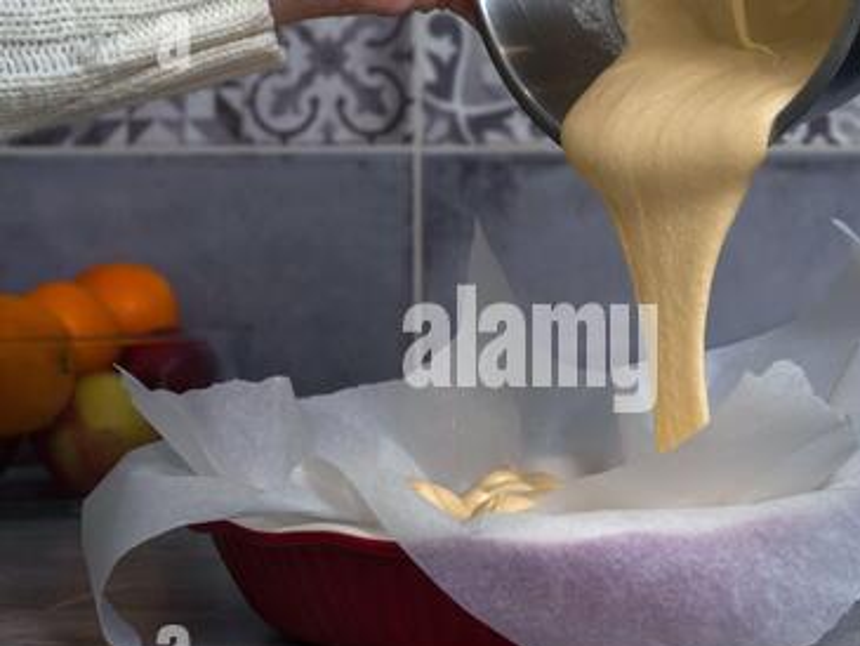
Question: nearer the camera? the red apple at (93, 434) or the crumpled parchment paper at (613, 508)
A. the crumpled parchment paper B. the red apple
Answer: A.

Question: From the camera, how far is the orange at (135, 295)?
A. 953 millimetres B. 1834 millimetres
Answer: B.

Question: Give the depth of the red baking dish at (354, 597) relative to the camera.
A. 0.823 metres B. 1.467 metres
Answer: B.

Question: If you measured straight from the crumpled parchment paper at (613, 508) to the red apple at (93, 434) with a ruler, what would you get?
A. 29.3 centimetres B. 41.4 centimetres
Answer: B.

